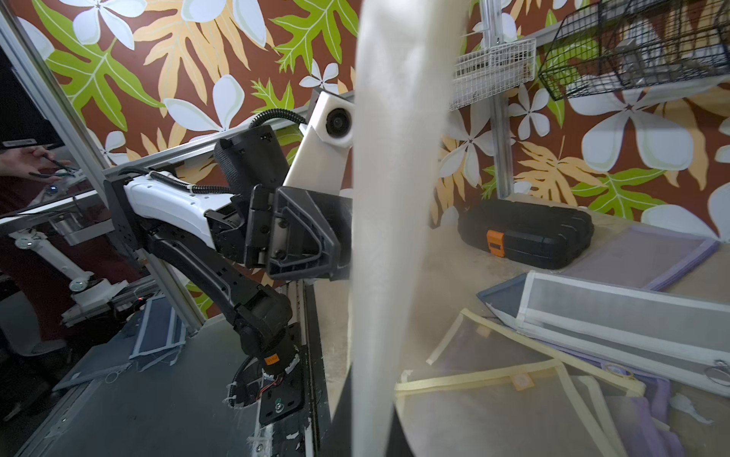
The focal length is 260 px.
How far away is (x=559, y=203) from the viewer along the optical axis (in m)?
0.71

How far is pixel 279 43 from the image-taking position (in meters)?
0.58

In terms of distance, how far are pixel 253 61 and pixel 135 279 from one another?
3.662 feet

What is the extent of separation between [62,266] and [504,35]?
1.63 metres

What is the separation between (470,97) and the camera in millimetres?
586

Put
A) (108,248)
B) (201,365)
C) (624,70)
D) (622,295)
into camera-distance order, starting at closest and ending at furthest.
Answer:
(622,295), (624,70), (201,365), (108,248)

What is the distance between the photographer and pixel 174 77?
54.8 centimetres

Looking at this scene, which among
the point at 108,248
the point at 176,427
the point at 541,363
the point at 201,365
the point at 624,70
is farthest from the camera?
the point at 108,248

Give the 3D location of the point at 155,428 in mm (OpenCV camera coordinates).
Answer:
(-368, 331, 453)

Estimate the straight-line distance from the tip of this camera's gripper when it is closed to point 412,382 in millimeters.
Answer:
338

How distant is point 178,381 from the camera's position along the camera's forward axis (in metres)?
0.54

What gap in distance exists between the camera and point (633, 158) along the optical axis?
522mm

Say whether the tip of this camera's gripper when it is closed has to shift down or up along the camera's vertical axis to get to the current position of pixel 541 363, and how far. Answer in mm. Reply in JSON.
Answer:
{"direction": "down", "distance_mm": 98}

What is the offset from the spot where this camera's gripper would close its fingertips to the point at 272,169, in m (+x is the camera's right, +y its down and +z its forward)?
(-0.095, -0.108, 0.172)

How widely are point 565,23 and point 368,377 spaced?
2.476 feet

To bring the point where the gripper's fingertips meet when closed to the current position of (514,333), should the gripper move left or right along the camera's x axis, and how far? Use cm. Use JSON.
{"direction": "right", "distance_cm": 22.3}

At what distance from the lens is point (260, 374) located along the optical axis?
471 mm

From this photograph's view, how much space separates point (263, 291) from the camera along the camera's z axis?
44.3 centimetres

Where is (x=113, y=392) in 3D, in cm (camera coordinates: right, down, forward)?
(-55.3, 34.0, 56.6)

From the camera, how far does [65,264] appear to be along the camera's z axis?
0.95 meters

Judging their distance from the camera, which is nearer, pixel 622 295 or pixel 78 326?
pixel 622 295

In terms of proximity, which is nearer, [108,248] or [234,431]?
[234,431]

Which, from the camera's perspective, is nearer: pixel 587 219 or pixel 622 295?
pixel 622 295

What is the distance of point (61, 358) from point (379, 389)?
1507 mm

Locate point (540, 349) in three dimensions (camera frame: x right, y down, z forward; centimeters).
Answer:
(24.3, 15.5, 35.1)

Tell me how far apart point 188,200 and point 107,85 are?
16.66 inches

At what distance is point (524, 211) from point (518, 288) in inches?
7.42
